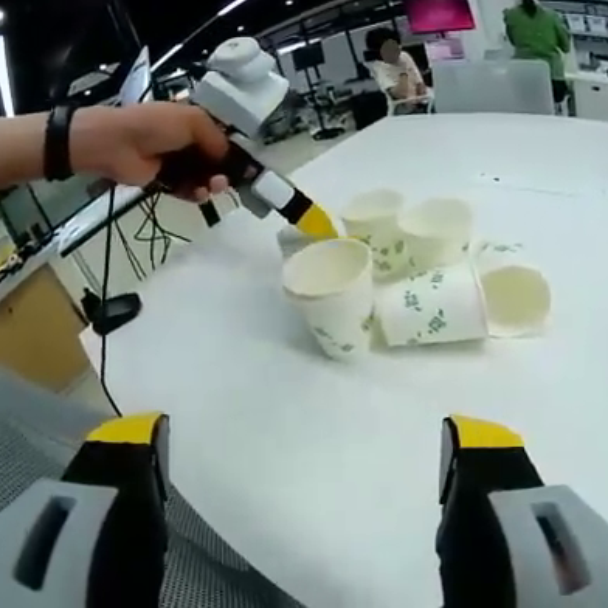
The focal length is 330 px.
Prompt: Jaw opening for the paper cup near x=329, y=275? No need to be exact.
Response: 6 cm

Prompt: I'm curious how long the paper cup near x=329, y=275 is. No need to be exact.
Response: 10 cm

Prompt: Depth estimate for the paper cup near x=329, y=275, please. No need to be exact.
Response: 27 cm

